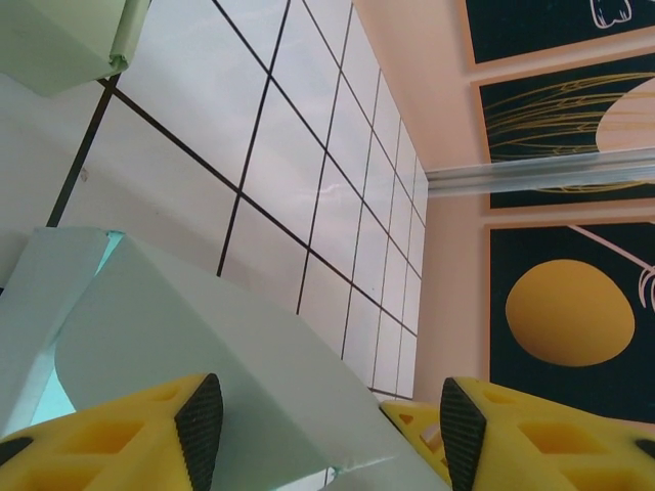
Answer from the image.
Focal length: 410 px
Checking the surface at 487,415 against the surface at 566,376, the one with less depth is the surface at 487,415.
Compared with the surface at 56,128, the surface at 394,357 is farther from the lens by 400 millimeters.
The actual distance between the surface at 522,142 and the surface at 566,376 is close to 390 millimeters.
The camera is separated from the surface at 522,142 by 694 millimeters.
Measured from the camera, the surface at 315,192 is 362 millimeters away.
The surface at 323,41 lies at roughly 384 millimeters from the camera.
